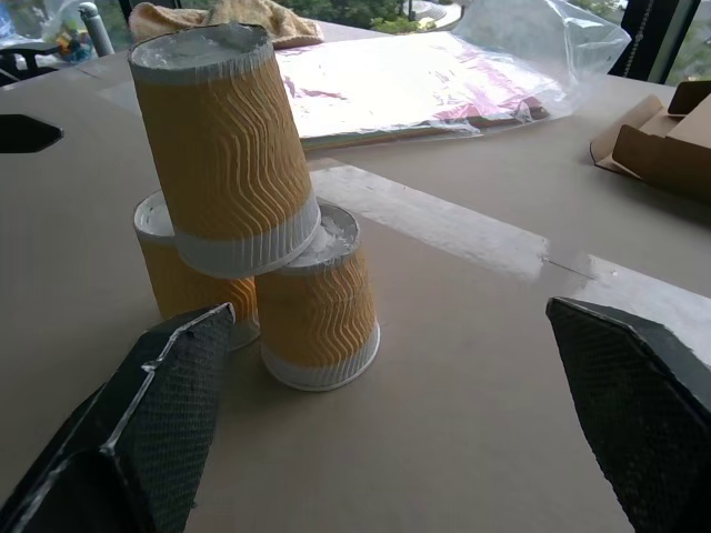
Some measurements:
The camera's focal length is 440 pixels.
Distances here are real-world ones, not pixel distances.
line length the point at column 254, row 269 to the point at column 190, row 394: 11.0 cm
range offset the point at column 268, row 251 behind the point at column 190, row 394: 10.6 cm
the point at column 380, row 480 camera distance: 20.0 cm
viewer distance to the point at column 254, row 269: 18.5 cm
